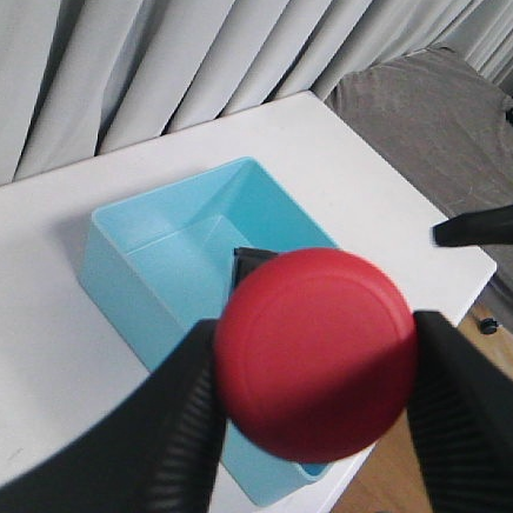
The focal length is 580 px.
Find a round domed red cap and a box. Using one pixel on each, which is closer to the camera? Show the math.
Round domed red cap: pixel (317, 341), depth ≈ 10.2 cm
Box: pixel (158, 260), depth ≈ 66.0 cm
Comparison: 10.2 < 66.0
Answer: round domed red cap
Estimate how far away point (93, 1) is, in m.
0.518
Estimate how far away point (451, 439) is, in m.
0.092
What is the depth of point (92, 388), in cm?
54.6
